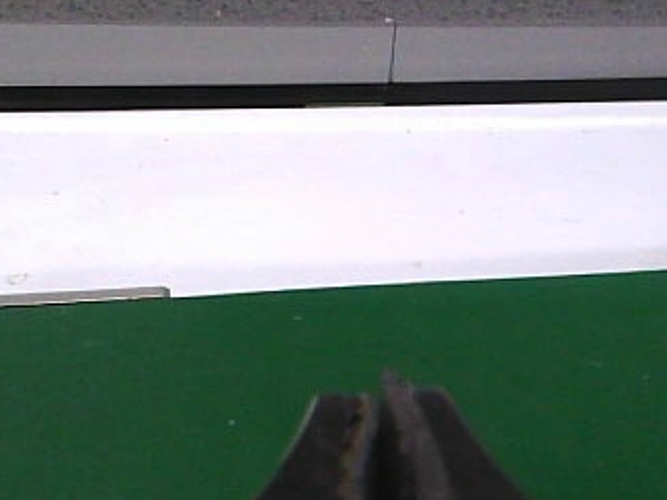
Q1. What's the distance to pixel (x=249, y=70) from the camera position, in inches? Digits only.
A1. 20.9

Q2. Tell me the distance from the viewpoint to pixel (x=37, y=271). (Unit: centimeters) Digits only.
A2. 45.6

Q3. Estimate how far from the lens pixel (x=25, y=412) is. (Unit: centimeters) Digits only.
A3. 32.9

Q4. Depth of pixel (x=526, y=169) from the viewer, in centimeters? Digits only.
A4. 51.2

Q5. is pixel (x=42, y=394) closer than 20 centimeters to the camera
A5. nope

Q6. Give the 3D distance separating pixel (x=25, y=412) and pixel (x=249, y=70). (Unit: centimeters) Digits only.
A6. 25.5

